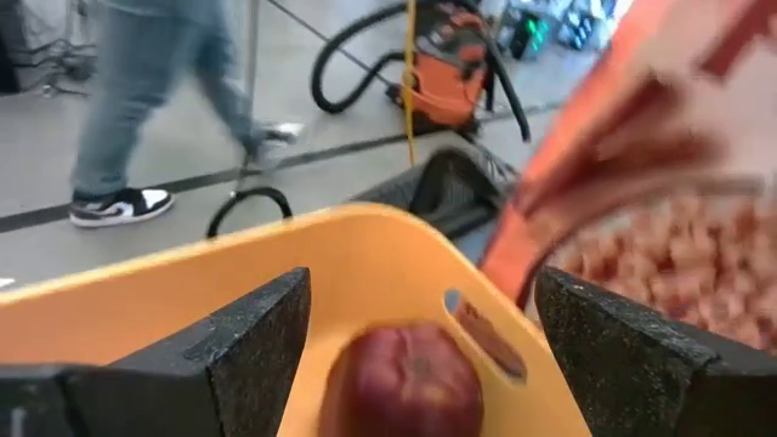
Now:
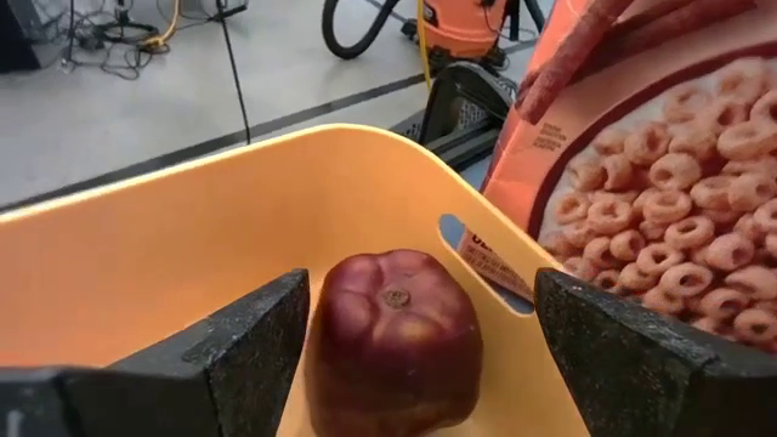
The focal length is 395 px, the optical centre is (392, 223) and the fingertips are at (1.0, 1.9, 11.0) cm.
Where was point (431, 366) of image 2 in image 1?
[448, 425]
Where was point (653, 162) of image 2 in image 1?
[620, 258]
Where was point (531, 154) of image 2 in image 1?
[523, 243]
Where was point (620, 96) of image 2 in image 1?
[598, 207]
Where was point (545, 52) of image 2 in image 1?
[538, 166]
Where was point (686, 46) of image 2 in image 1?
[648, 177]
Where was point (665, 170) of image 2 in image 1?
[630, 266]
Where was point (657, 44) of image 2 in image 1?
[626, 173]
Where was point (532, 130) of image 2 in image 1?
[525, 224]
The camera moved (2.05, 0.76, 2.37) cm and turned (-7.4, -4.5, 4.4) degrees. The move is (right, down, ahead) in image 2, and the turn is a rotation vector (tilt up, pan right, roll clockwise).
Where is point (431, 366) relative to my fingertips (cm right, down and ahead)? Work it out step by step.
Same point in image 1: (448, 425)
Lens distortion: small
With the camera's turn undone = (448, 425) rotated by (7.4, 4.5, -4.4) degrees = (489, 361)
Parallax in x = 489 - 431 = 58 px
Pixels from centre = 489 - 392 = 97 px
Depth = (focal length * move right - pixels from centre * move ahead) / parallax = (395 * 2.05 - 97 * 2.37) / 58 = (809.75 - 229.89) / 58 = 579.86 / 58 = 10.0 cm
Right of the camera = (x - centre x) * depth / focal length = (431 - 392) * 10.0 / 395 = 1.0 cm
Down from the camera = (y - centre y) * depth / focal length = (366 - 223) * 10.0 / 395 = 3.6 cm
Offset = (right, down, depth) - fingertips = (1.0, 3.6, 10.0) - (1.0, 1.9, 11.0) = (0.0, 1.7, -1.0) cm
Is that point where the fingertips would close? maybe
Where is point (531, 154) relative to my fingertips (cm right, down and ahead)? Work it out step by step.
Same point in image 1: (523, 243)
Lens distortion: small
With the camera's turn undone = (523, 243) rotated by (7.4, 4.5, -4.4) degrees = (558, 180)
Parallax in x = 558 - 531 = 27 px
Pixels from centre = 558 - 392 = 166 px
Depth = (focal length * move right - pixels from centre * move ahead) / parallax = (395 * 2.05 - 166 * 2.37) / 27 = (809.75 - 393.42) / 27 = 416.33 / 27 = 15.4 cm
Right of the camera = (x - centre x) * depth / focal length = (531 - 392) * 15.4 / 395 = 5.4 cm
Down from the camera = (y - centre y) * depth / focal length = (154 - 223) * 15.4 / 395 = -2.7 cm
Offset = (right, down, depth) - fingertips = (5.4, -2.7, 15.4) - (1.0, 1.9, 11.0) = (4.4, -4.6, 4.4) cm
Is that point where the fingertips would close? no
